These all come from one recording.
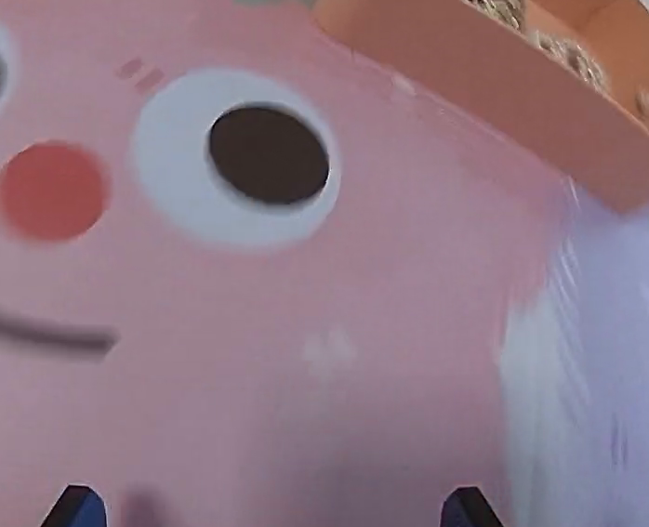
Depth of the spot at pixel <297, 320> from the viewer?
Depth: 17 centimetres.
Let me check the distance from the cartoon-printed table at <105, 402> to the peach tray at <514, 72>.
Around 19 centimetres, point to point.
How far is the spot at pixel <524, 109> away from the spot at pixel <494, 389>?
Around 12 centimetres.
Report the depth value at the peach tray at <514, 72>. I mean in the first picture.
21 centimetres or so.
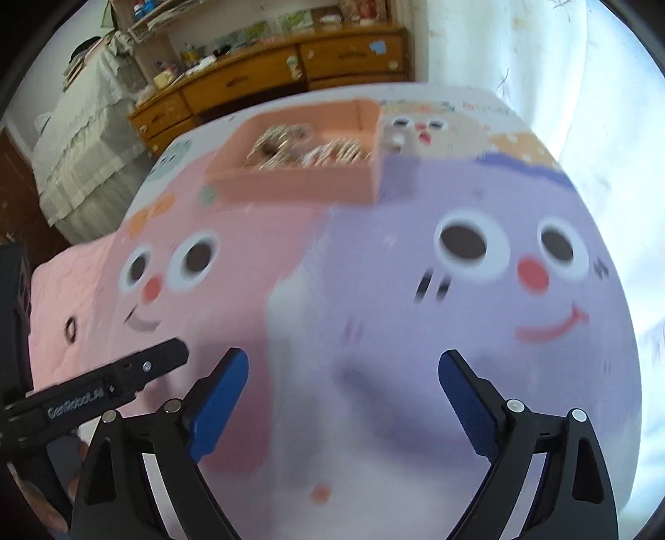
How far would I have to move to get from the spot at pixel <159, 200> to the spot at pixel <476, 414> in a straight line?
44 centimetres
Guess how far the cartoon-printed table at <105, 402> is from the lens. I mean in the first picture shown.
Maybe 14 centimetres.
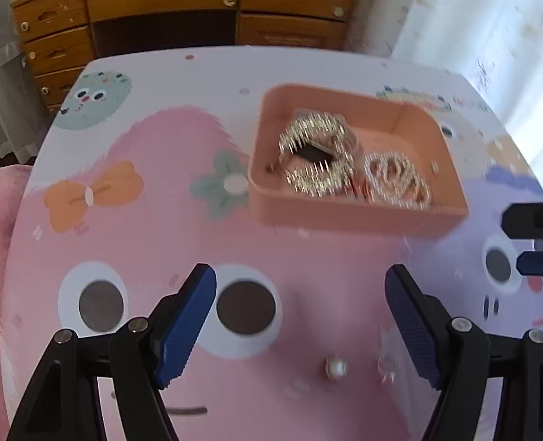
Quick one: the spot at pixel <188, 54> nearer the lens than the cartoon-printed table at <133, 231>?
No.
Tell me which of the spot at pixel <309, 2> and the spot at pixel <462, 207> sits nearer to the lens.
The spot at pixel <462, 207>, by the look of it.
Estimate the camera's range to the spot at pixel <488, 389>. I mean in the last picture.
Roughly 16 centimetres.
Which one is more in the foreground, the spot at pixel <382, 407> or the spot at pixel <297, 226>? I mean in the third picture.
The spot at pixel <382, 407> is nearer.
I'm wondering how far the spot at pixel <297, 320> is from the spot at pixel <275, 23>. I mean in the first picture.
Approximately 12 centimetres.
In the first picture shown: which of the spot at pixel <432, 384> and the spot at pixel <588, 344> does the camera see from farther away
The spot at pixel <588, 344> is the farther one.
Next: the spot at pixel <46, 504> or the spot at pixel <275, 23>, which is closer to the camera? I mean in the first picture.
I'd say the spot at pixel <46, 504>.
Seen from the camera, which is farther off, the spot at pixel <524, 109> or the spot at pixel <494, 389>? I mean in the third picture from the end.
The spot at pixel <524, 109> is further away.
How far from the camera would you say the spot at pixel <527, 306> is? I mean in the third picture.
Looks like 20 centimetres.
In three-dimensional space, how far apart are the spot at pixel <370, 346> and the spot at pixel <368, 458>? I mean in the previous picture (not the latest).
Just about 8 centimetres.
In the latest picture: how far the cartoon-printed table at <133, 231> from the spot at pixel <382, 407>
About 23 centimetres, straight-line.
